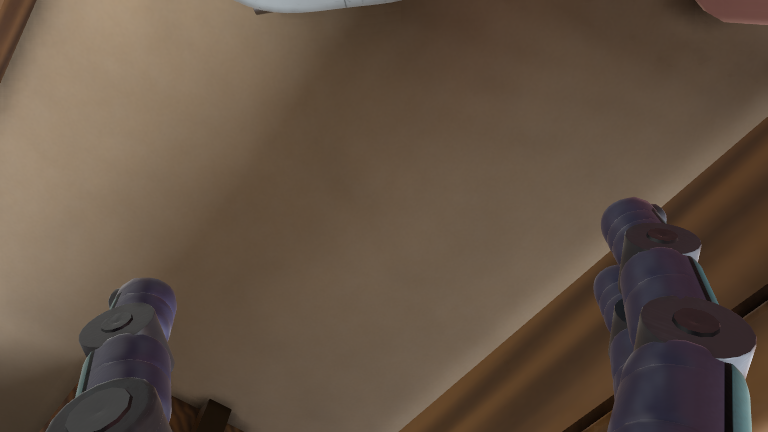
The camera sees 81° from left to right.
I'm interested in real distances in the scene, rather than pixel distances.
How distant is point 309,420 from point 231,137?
33.08 inches

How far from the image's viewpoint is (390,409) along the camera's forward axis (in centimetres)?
128.6

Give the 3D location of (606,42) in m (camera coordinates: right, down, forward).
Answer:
(0.427, -0.333, 0.868)

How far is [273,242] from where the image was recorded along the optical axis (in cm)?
104.7

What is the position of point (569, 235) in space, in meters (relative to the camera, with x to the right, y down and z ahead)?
(0.431, 0.045, 1.050)

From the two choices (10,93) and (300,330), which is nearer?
(10,93)

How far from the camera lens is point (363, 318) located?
1.15 meters

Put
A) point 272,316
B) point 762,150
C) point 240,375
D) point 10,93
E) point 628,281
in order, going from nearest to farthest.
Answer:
point 628,281
point 762,150
point 10,93
point 272,316
point 240,375

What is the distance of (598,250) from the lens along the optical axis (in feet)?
3.50

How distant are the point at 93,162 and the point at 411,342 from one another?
848 millimetres

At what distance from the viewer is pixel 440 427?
388 millimetres

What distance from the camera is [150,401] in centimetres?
6.1

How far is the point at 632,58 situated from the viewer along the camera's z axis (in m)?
0.88

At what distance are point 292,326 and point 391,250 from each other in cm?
33.5

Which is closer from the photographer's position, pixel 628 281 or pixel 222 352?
pixel 628 281

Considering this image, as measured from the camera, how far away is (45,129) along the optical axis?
92.6 cm

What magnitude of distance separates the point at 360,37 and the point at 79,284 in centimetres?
88.5

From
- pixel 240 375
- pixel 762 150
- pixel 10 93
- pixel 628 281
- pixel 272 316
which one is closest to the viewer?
pixel 628 281

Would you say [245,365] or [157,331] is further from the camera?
[245,365]

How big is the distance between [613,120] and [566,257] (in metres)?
0.33

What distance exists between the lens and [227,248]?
105.2cm

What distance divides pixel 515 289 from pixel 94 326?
3.647 ft

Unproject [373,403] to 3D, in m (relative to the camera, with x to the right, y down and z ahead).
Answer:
(-0.030, 0.529, 1.275)
